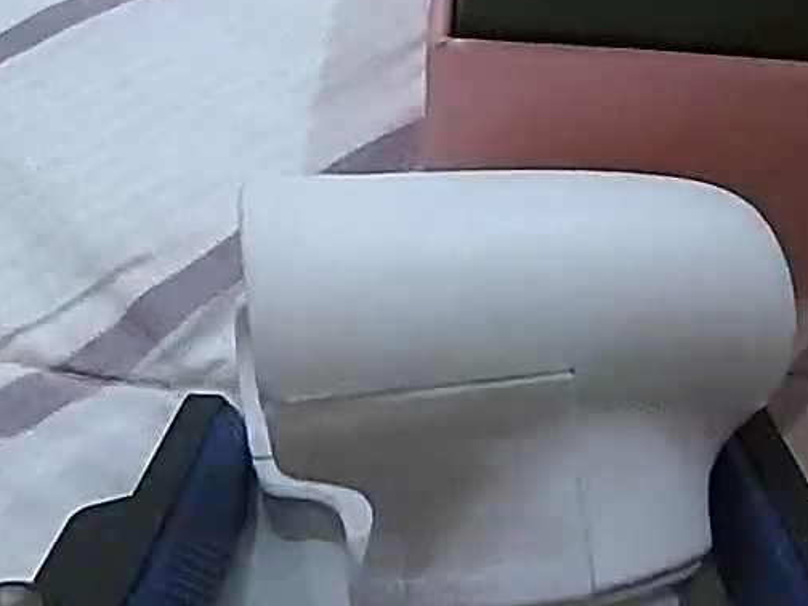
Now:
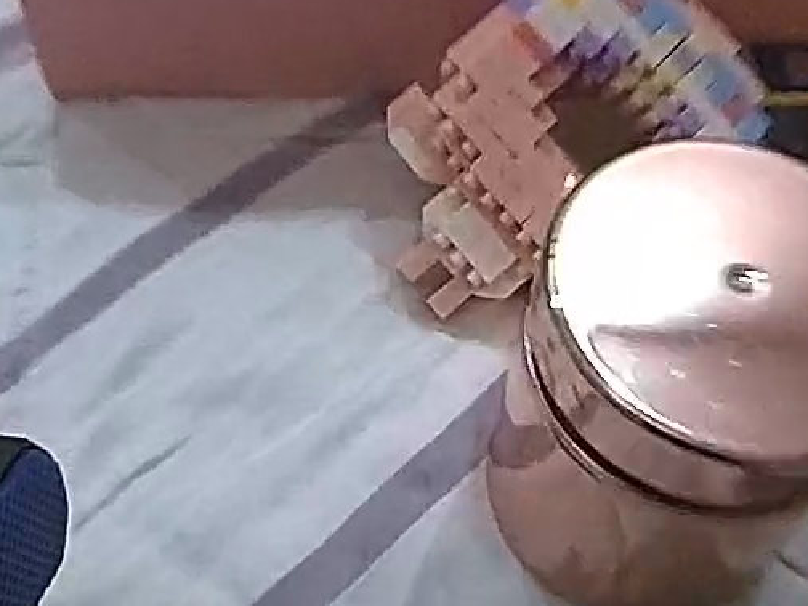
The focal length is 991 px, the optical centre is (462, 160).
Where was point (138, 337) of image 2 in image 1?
out of view
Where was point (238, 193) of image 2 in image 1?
hidden
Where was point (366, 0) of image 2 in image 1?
out of view
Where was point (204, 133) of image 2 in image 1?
hidden
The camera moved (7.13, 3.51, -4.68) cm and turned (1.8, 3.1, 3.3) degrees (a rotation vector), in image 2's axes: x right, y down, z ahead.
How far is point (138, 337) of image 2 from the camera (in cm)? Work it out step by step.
Same point in image 1: out of view, so can't triangulate
Estimated depth: about 14.9 cm
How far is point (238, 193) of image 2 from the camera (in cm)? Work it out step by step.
Same point in image 1: hidden, so can't triangulate
Estimated depth: about 17.1 cm
